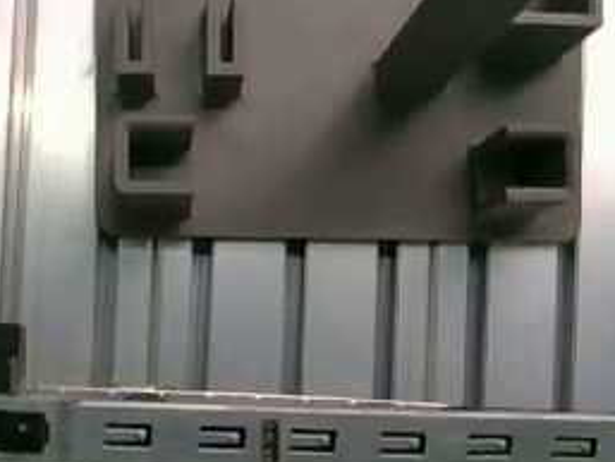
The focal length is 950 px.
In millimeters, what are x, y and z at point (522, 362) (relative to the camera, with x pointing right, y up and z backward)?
(92, -57, -412)

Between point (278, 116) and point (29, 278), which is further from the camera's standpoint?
point (278, 116)

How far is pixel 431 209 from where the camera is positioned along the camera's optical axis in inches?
16.26

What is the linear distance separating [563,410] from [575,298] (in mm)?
49

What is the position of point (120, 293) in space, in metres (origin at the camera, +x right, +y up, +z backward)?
(-0.077, -0.025, -0.387)

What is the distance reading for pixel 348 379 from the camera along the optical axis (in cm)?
39.8

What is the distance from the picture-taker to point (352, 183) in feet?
1.342

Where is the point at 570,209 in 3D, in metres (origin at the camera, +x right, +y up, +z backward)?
(0.112, 0.008, -0.423)

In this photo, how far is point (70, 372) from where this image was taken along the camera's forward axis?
378mm

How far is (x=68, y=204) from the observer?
39.0cm

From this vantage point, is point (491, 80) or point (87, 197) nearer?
point (87, 197)

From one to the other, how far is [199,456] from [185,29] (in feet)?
0.763

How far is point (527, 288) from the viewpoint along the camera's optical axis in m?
0.419

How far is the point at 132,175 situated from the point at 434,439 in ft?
0.639

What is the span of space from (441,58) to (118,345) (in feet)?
0.553

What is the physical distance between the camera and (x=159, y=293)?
0.391 m

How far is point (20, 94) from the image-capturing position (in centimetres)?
39.4

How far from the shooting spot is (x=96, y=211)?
39.1 centimetres

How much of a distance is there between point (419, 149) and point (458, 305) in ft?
0.222

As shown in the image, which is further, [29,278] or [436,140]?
[436,140]

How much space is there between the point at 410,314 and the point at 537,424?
0.174 metres
